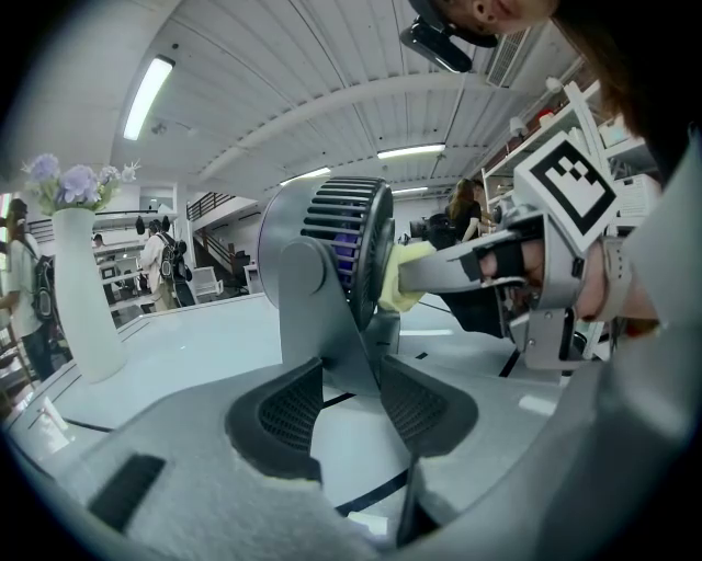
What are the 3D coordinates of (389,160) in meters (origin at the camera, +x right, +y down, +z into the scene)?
(0.952, -2.804, 3.476)

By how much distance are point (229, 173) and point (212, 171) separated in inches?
20.88

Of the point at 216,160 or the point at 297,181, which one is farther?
the point at 216,160

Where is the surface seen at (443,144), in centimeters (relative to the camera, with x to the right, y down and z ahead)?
(161.8, -230.1, 219.4)

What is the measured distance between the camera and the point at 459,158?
314.4cm

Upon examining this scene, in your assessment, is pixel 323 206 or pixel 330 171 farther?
pixel 330 171

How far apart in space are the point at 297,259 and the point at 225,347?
0.713 feet

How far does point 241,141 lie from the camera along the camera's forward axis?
1.946 meters

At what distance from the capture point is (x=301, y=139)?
2.360 meters

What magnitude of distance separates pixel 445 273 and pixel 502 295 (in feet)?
0.166

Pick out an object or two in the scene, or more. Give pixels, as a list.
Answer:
- small grey desk fan [333,258]

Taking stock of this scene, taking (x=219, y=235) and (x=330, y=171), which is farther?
(x=219, y=235)

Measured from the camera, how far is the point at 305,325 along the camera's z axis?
0.110 metres

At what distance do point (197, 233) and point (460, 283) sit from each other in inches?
288.79

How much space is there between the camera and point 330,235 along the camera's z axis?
10.6 centimetres

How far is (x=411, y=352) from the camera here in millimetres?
169

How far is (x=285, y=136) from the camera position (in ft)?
7.136

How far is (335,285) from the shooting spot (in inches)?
3.97
